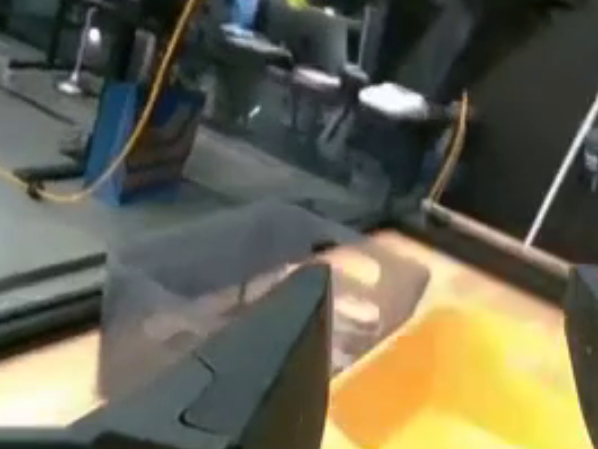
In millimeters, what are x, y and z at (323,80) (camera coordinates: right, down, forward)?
(83, -462, 2311)

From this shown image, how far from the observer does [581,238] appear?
3.898ft

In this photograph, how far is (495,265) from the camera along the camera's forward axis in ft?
2.594

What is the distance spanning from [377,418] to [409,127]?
2174 millimetres

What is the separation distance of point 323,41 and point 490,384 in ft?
7.131

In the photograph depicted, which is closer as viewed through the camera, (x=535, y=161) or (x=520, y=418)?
(x=520, y=418)

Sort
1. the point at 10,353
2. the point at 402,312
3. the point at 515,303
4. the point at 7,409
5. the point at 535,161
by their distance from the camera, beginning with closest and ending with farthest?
the point at 7,409, the point at 10,353, the point at 402,312, the point at 515,303, the point at 535,161

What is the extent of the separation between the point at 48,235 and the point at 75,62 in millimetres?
1876

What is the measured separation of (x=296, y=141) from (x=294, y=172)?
15.7 cm

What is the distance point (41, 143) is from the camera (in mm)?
3333

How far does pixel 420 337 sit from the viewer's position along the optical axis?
446mm

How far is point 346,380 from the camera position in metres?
0.350

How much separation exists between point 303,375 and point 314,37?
2.540 metres

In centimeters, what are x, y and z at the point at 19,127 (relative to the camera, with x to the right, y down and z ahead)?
(-126.9, -45.0, 344.1)

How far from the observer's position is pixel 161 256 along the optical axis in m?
0.459

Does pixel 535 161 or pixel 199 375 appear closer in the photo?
pixel 199 375

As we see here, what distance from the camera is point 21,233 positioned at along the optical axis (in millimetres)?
2523

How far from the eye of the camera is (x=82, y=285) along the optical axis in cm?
50.2

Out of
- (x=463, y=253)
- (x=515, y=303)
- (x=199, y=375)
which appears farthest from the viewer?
(x=463, y=253)

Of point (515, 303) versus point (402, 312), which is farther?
point (515, 303)

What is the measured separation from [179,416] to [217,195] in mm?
3191

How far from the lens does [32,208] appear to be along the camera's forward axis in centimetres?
273.0

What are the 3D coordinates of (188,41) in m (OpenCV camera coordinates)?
(-0.399, -0.671, 2.682)
